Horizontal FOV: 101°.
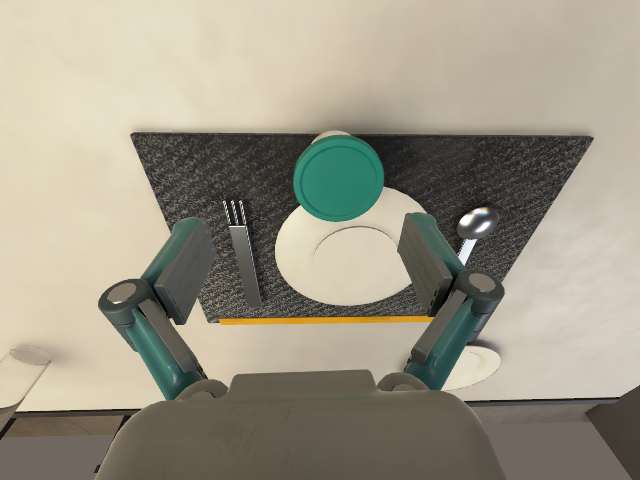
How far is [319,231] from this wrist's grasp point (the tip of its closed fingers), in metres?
0.152

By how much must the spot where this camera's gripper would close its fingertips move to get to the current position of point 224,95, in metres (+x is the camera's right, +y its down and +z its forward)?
(-0.073, -0.117, 0.084)

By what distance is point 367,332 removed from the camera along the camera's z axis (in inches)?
17.48

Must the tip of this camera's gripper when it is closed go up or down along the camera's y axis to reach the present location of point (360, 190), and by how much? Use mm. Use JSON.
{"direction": "up", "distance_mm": 36}

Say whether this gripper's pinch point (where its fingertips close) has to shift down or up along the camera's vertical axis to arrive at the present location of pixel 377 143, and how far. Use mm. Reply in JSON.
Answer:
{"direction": "up", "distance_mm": 84}

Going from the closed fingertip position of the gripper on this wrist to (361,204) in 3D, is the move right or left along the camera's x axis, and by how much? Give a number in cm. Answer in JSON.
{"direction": "right", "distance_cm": 4.1}

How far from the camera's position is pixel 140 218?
0.961 ft

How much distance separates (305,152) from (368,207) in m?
0.068

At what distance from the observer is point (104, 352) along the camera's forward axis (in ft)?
1.510

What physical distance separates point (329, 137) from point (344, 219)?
68 mm

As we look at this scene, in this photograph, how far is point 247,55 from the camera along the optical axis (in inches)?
8.04

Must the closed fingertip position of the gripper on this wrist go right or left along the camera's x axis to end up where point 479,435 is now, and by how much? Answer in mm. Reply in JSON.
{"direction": "right", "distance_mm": 35}

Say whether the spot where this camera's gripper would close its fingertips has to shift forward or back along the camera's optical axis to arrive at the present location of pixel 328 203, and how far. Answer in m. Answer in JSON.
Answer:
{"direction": "forward", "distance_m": 0.080}

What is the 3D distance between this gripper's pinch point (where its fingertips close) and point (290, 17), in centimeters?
16.7

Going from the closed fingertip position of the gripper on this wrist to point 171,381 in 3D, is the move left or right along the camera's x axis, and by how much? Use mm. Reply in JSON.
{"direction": "left", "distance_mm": 34}

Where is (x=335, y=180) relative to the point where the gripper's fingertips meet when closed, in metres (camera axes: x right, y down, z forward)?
(0.019, -0.043, 0.068)

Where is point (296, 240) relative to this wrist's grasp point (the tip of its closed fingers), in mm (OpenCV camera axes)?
(-20, 4, 160)

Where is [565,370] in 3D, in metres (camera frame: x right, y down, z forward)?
(0.510, 0.271, 0.551)

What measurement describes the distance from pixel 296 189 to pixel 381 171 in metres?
0.066

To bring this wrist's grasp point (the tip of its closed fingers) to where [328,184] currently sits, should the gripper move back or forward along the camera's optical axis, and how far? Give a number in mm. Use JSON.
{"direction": "forward", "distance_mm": 70}
